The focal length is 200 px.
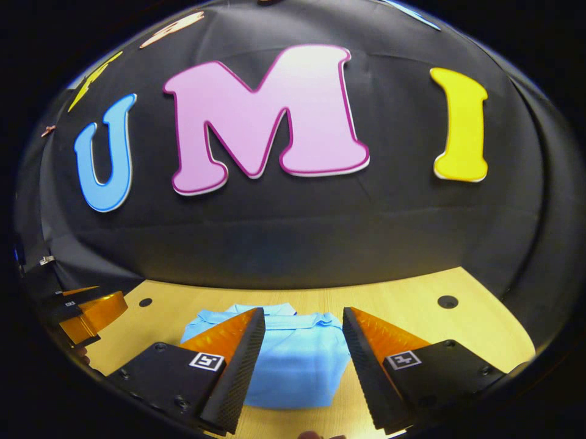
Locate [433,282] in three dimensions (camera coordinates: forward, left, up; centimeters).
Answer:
(39.1, -36.7, -18.6)

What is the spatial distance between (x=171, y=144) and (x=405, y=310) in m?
0.629

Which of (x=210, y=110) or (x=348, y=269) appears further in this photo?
(x=348, y=269)

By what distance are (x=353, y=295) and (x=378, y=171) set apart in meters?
0.327

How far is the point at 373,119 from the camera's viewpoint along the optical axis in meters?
0.274

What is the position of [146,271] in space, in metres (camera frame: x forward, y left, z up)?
(0.498, 0.491, -0.189)

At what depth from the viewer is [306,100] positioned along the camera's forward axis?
26.6 cm

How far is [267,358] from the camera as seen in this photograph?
10.25 inches

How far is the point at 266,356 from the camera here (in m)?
0.265

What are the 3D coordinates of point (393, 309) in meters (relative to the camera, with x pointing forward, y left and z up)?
(0.344, -0.217, -0.222)

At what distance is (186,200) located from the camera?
36.4 cm

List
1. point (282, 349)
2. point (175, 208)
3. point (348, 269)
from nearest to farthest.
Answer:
point (282, 349) < point (175, 208) < point (348, 269)

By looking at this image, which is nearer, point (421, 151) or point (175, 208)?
point (421, 151)

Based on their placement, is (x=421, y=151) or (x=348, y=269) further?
(x=348, y=269)

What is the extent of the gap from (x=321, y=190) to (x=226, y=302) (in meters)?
0.395

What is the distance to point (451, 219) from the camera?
0.348 metres

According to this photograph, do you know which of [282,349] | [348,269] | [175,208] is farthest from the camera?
[348,269]

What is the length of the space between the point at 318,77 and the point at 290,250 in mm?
390

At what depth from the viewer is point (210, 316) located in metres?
0.384

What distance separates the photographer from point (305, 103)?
10.57 inches

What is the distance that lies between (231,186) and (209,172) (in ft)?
0.175

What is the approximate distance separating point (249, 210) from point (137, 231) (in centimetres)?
34.8

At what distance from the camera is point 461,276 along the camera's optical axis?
36.9 centimetres
